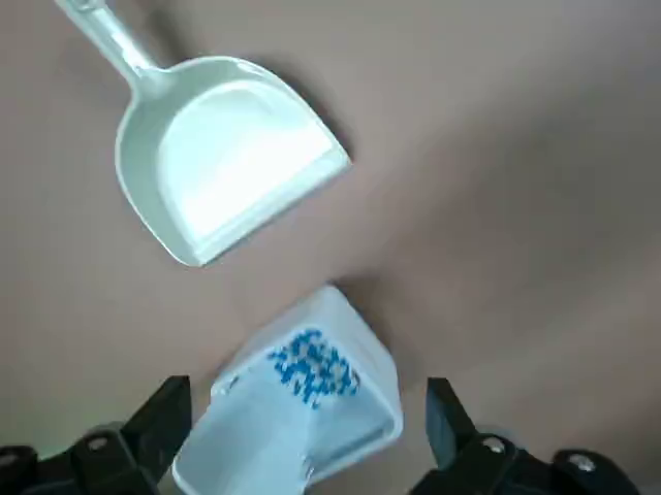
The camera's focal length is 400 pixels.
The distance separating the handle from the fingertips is 38.8 centimeters.
